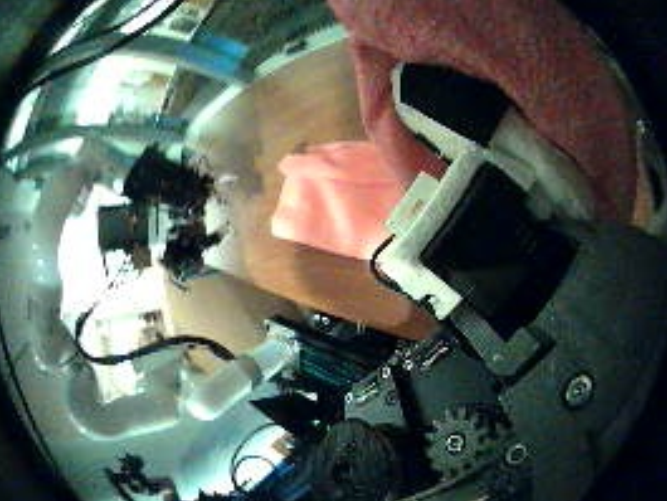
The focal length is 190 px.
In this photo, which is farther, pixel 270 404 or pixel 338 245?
pixel 270 404

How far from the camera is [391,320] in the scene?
0.310m

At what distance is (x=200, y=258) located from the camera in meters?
0.309

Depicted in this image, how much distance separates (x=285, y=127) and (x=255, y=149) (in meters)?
0.114

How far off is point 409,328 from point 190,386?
465 millimetres

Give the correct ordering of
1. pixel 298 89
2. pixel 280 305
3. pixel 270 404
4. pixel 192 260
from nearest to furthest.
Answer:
1. pixel 192 260
2. pixel 298 89
3. pixel 270 404
4. pixel 280 305

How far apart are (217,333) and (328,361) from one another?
2.851m

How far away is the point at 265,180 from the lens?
431 mm

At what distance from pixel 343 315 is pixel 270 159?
0.389 meters

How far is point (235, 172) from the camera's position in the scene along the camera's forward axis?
497mm

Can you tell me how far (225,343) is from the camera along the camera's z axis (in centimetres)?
237.3

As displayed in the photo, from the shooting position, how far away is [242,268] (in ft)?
1.713

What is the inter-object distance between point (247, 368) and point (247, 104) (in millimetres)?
740

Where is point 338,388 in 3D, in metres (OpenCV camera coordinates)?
(0.017, 0.388, 0.457)

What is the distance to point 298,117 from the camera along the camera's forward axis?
0.362m

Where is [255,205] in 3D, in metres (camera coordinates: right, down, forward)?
(-0.200, -0.117, 0.460)

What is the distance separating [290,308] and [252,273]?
1.103 metres

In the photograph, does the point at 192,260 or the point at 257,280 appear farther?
the point at 257,280

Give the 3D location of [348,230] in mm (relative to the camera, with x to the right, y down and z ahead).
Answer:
(25, -33, 313)

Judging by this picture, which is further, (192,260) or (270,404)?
(270,404)

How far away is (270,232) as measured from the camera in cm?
43.9

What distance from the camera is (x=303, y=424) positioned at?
388 mm

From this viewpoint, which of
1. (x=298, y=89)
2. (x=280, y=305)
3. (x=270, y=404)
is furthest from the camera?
(x=280, y=305)
